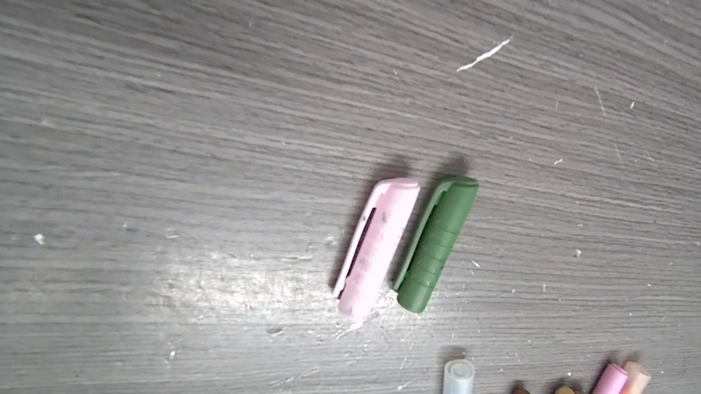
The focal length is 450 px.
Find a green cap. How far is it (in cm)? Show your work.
Pixel: (435, 243)
Endpoints: (403, 307), (463, 176)
Span in the image = √((463 − 403)² + (307 − 176)²) = 144 px
Physical span ≈ 5.7 cm
Depth = focal length × physical span ÷ span in the image = 450 × 5.7 ÷ 144 = 17.8 cm
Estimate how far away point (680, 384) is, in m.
0.338
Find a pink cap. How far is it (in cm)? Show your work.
Pixel: (376, 246)
Endpoints: (344, 315), (400, 178)
Span in the image = √((400 − 344)² + (315 − 178)²) = 148 px
Physical span ≈ 5.6 cm
Depth = focal length × physical span ÷ span in the image = 450 × 5.6 ÷ 148 = 17.0 cm
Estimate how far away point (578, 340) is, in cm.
26.8
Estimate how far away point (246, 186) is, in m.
0.158
